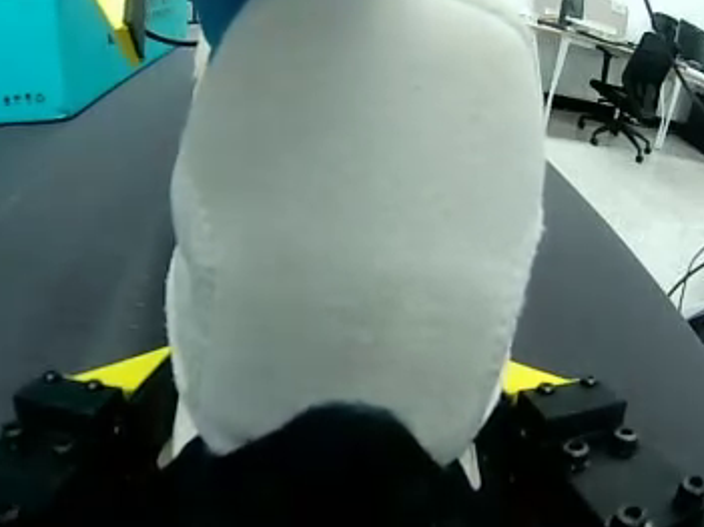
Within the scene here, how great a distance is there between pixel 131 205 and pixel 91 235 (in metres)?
0.03

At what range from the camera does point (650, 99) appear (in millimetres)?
2193

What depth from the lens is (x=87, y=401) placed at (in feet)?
0.21

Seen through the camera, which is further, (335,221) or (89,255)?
(89,255)

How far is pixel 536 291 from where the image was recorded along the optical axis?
0.610 feet

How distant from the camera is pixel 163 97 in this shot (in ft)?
1.15

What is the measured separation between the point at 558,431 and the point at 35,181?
29.3cm

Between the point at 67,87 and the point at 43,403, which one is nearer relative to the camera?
the point at 43,403

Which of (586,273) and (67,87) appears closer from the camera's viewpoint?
(586,273)

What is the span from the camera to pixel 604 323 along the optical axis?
6.74 inches

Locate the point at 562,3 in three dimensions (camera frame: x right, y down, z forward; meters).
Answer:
(1.658, -1.887, 2.461)

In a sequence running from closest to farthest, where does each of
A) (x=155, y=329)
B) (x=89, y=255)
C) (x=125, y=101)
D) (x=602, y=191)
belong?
(x=155, y=329) → (x=89, y=255) → (x=125, y=101) → (x=602, y=191)

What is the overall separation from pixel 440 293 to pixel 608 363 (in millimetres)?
144

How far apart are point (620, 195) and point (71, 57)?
97.74 inches

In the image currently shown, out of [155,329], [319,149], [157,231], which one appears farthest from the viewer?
[157,231]

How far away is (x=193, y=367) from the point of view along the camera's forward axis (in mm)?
61

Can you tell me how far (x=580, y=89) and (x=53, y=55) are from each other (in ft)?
12.14

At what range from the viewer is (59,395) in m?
0.07

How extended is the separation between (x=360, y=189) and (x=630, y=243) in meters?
2.03

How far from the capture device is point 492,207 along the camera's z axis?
54 mm

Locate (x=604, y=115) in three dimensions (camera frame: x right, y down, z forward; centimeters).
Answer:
(213.1, -114.2, 290.1)

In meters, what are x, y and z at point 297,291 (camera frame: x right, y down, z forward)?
(-0.007, 0.004, 0.054)

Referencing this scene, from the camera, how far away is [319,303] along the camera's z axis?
5.4 cm
